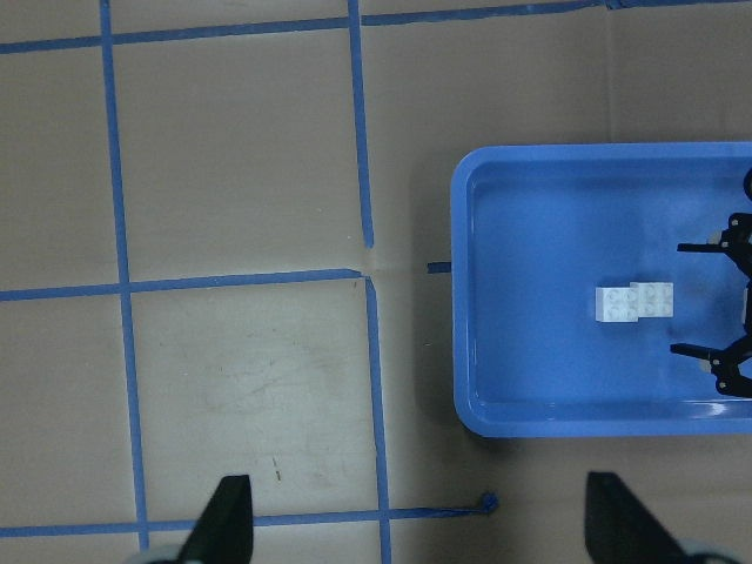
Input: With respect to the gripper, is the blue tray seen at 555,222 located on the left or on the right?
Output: right
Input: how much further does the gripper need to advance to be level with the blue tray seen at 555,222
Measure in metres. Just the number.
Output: 0.375
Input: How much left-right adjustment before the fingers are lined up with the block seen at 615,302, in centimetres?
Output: right by 20.4
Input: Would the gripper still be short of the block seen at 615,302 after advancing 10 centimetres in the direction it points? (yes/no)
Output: yes
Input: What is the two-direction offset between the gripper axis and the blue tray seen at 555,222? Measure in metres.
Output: right by 0.154, up by 0.075
